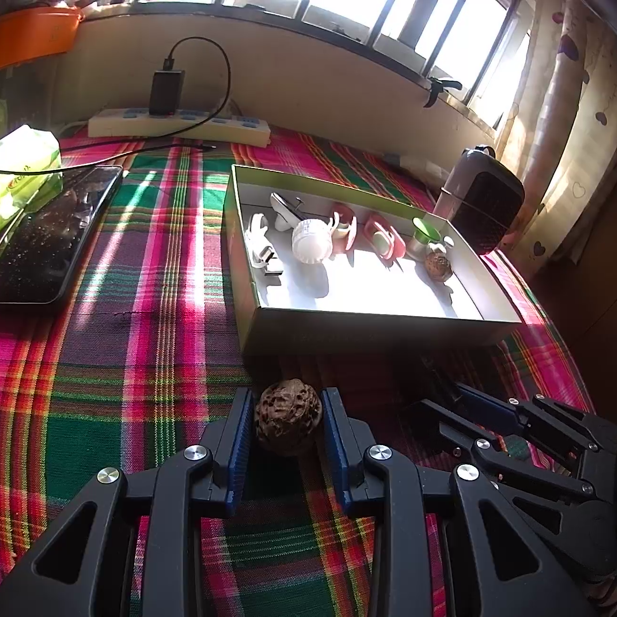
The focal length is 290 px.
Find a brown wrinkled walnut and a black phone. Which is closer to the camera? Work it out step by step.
Brown wrinkled walnut: pixel (290, 410), depth ≈ 10.7 cm
Black phone: pixel (52, 226), depth ≈ 14.3 cm
Comparison: 10.7 < 14.3
Closer to the camera: brown wrinkled walnut
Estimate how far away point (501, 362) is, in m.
0.214
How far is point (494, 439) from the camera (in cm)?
10.3
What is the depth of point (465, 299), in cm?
25.3
